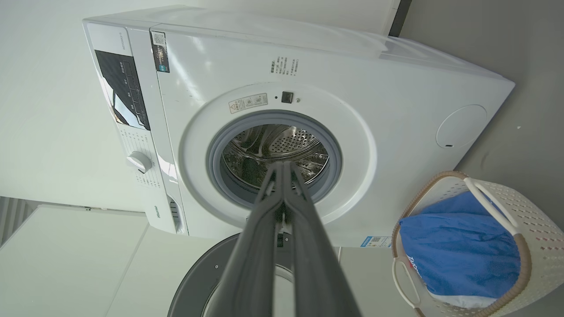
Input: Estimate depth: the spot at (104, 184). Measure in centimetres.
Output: 125.4 centimetres, roughly.
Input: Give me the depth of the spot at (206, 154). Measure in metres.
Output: Its depth is about 0.520 metres.
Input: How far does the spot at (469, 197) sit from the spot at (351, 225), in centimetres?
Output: Estimated: 31.9 centimetres.
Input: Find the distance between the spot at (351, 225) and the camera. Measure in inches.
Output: I'd estimate 26.6 inches.
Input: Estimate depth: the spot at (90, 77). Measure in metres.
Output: It's 0.877 metres away.
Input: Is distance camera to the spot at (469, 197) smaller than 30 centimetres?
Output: Nope
